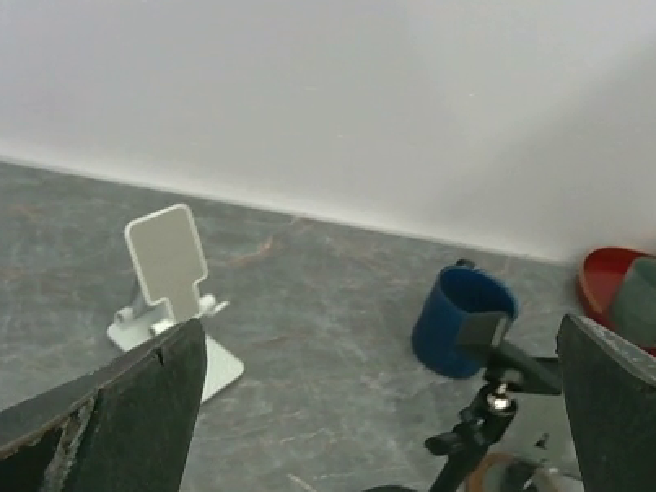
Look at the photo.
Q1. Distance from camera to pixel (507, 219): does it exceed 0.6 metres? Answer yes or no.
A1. Yes.

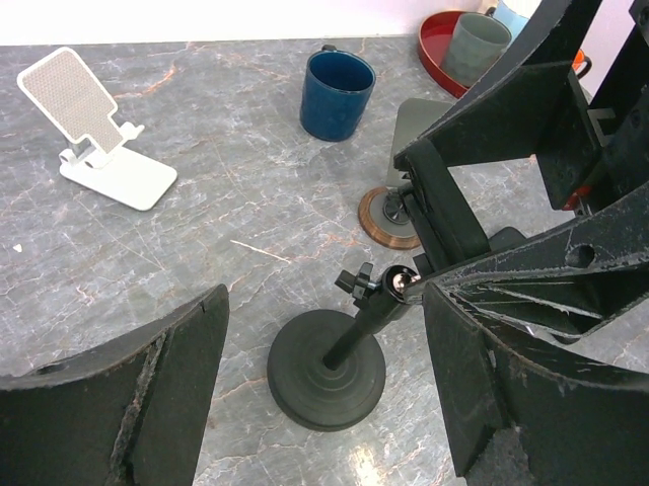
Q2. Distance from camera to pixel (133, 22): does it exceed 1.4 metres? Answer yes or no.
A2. No.

